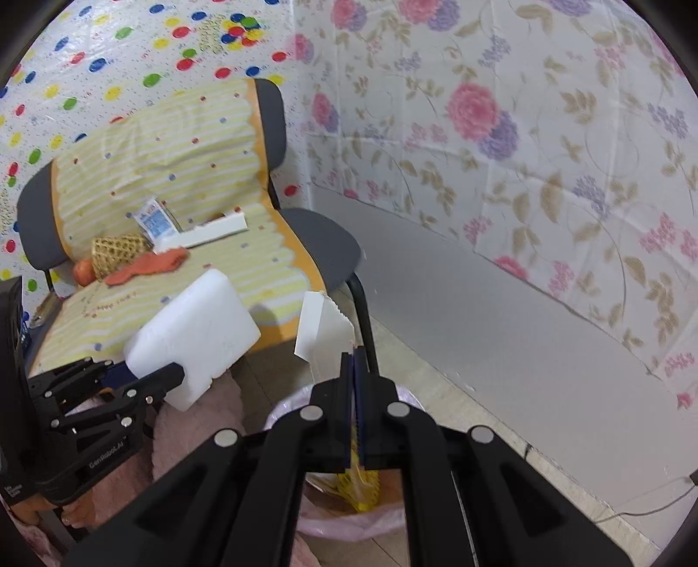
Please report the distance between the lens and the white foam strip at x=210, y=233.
49.1 cm.
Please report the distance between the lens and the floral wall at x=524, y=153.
31.5 cm.
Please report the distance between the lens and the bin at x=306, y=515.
28.9 cm.
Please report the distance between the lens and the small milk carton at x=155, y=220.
45.7 cm.
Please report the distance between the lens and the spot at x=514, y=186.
36.0 cm.
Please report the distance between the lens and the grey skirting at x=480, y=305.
53.0 cm.
